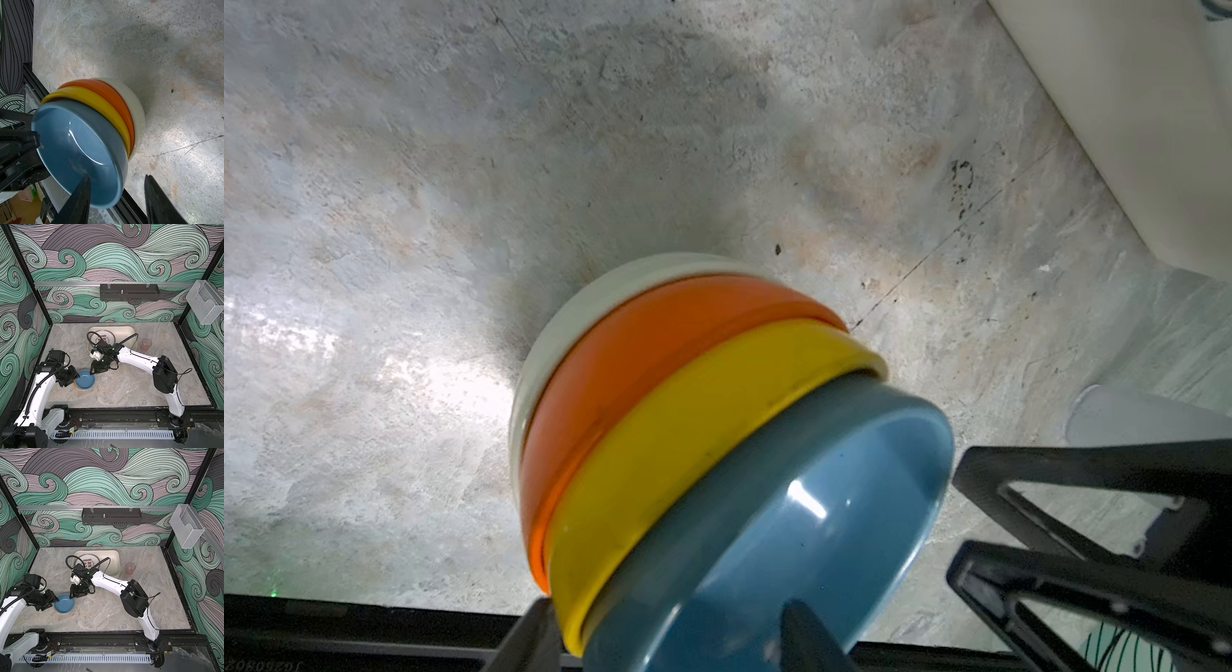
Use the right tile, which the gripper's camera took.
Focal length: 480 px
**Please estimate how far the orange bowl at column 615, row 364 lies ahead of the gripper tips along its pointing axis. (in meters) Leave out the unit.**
0.043

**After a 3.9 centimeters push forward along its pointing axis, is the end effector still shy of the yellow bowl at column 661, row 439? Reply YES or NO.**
NO

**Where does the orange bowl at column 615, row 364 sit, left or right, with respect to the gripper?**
left

